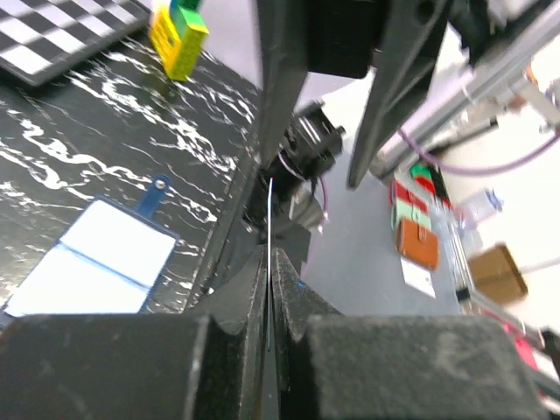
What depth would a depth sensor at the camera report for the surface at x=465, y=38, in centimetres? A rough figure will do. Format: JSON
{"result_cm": 42}
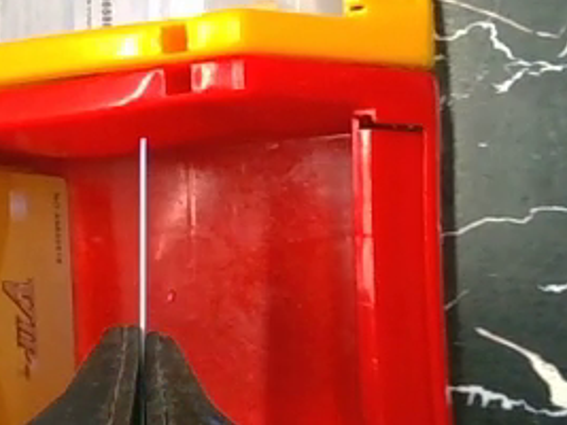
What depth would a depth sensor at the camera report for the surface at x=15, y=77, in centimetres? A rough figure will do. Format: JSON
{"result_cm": 21}
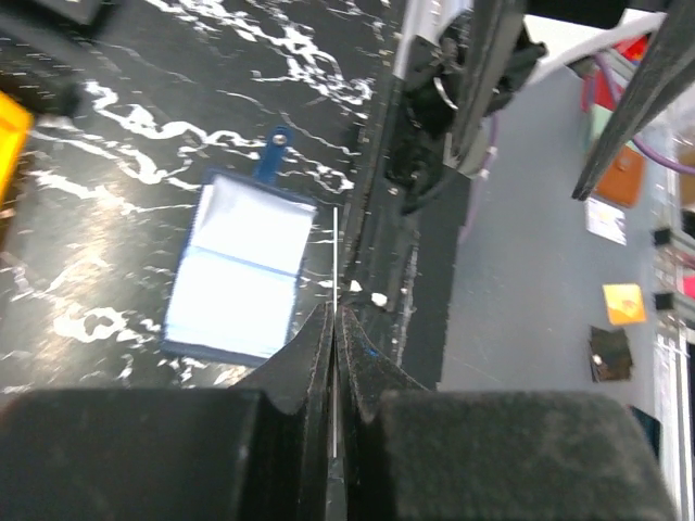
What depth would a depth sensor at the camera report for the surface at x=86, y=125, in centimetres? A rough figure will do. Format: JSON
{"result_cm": 33}
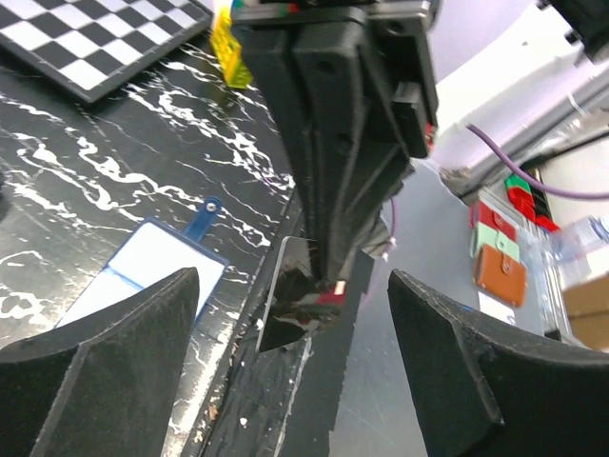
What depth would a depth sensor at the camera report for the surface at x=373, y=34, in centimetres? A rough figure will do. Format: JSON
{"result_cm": 13}
